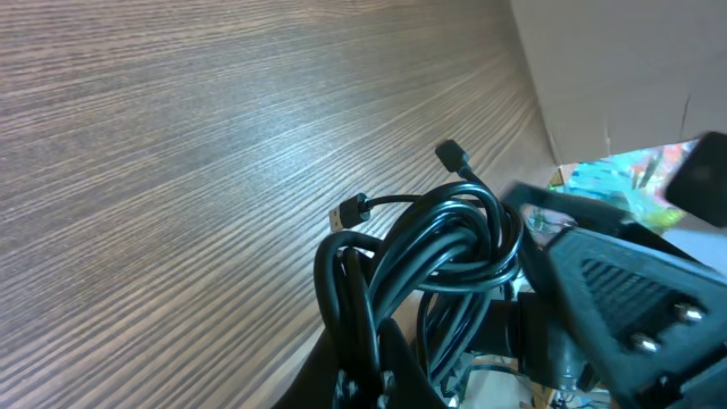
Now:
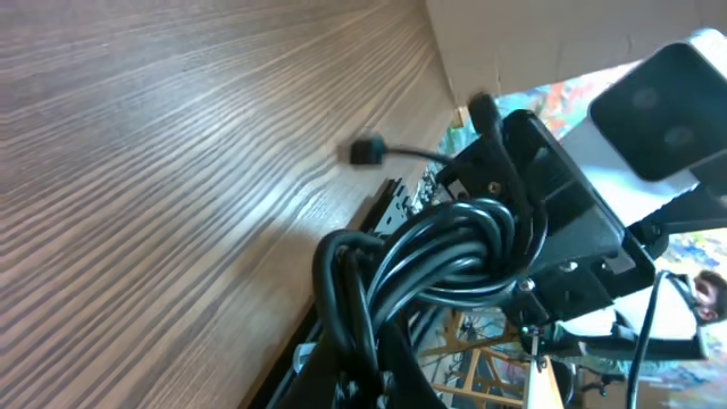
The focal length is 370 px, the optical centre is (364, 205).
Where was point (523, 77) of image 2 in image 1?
[637, 135]
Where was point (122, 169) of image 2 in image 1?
[253, 223]
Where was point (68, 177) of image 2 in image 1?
[214, 229]
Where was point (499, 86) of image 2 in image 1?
[608, 142]
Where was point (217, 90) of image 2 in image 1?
[334, 153]
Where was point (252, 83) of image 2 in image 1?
[363, 146]
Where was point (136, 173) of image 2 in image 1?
[264, 226]
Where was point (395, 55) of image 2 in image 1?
[496, 114]
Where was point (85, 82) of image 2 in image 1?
[235, 149]
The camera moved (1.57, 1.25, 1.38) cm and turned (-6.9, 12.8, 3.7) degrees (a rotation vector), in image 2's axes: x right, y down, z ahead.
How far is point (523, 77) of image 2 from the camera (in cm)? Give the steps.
In image 1: (637, 135)
Lens distortion: small
Corrected for the turn = (637, 135) rotated by (6.9, -12.8, -3.7) degrees = (526, 86)
Parallax in y = 86 - 77 = 9 px, too small to triangulate
Depth by eye: about 75.3 cm
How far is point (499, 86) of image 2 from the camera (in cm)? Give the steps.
In image 1: (608, 142)
Lens distortion: small
Corrected for the turn = (608, 142) rotated by (6.9, -12.8, -3.7) degrees = (503, 92)
Parallax in y = 92 - 86 = 6 px, too small to triangulate
Depth by eye: about 78.2 cm
